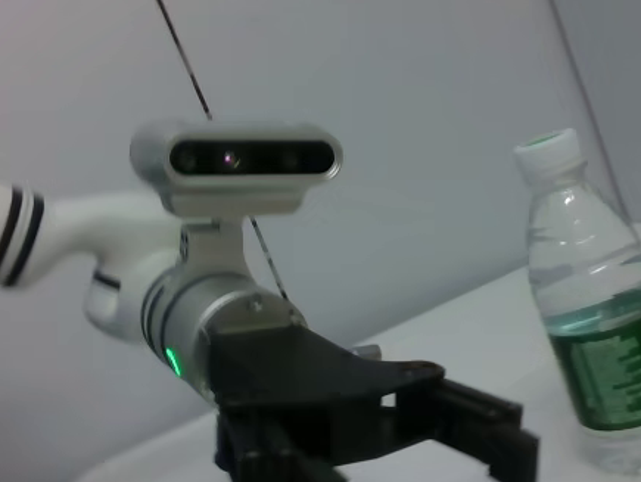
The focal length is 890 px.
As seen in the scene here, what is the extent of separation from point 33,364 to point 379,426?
0.56m

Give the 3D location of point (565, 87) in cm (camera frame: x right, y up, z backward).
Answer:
(24.9, 15.6, -90.7)

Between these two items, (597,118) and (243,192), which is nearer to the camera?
(243,192)

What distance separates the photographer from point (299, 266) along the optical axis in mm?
882

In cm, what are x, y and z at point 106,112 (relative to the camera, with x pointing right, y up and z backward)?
(-19.2, 11.5, -81.6)

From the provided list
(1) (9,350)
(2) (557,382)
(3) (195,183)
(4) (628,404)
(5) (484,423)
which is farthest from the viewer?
(1) (9,350)

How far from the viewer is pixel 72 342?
0.82 meters

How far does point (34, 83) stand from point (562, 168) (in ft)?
1.74

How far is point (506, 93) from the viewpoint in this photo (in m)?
0.90

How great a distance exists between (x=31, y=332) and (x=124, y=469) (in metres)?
0.15

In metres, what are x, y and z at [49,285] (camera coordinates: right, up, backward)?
(-0.242, -0.040, -0.810)

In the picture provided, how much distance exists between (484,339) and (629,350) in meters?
0.31

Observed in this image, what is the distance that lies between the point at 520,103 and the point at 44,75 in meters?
0.46

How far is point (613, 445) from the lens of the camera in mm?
452

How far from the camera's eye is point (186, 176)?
381 mm

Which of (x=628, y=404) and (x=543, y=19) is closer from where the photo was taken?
(x=628, y=404)

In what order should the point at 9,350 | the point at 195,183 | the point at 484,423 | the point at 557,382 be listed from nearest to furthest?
the point at 484,423 → the point at 195,183 → the point at 557,382 → the point at 9,350

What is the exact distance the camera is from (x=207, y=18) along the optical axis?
0.83m

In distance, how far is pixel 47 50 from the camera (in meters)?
0.80

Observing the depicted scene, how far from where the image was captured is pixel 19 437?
812 mm

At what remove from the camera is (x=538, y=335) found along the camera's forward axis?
70.3cm

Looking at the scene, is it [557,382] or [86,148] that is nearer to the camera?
[557,382]

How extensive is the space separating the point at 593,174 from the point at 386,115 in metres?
0.23
